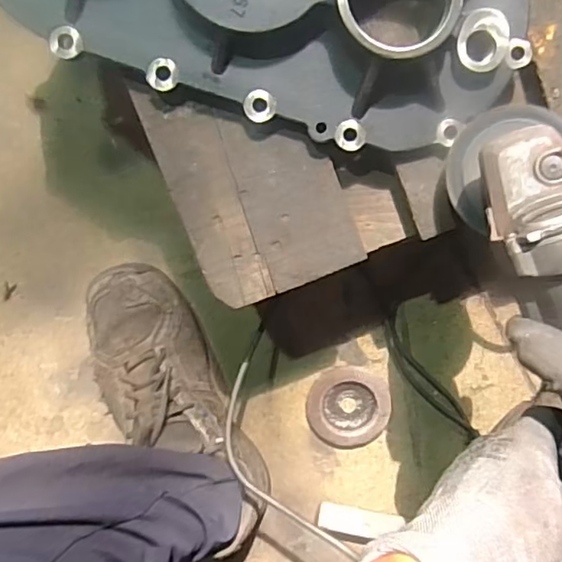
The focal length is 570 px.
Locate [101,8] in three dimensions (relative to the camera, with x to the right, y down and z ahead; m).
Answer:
(-0.125, -0.193, 0.393)

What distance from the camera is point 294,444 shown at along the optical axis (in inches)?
24.79

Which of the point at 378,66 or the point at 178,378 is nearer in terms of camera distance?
the point at 378,66

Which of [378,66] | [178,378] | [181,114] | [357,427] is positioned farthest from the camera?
[357,427]

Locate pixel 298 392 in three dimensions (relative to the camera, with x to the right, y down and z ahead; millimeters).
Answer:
(21, 115, 618)

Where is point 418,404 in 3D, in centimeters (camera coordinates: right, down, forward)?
(14.9, 13.0, 61.4)

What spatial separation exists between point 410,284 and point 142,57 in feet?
1.121

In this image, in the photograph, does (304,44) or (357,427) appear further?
(357,427)

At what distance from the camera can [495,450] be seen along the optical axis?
1.044 feet

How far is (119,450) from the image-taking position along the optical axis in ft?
1.464

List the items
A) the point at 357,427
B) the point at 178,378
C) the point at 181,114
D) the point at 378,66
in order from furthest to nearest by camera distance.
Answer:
the point at 357,427 > the point at 178,378 > the point at 181,114 > the point at 378,66

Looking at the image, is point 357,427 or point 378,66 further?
point 357,427

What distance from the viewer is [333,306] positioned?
597 mm

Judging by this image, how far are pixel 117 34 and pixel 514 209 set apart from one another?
29.7 centimetres

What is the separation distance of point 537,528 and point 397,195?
253mm

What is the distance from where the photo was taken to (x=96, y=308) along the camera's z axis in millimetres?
549

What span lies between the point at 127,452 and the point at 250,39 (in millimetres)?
316

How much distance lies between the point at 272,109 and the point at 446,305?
303 millimetres

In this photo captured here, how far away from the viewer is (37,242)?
1.925 ft

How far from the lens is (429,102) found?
1.315 ft

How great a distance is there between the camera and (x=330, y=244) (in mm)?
442

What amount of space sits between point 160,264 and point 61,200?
11.5 centimetres

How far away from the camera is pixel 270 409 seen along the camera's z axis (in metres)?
0.622
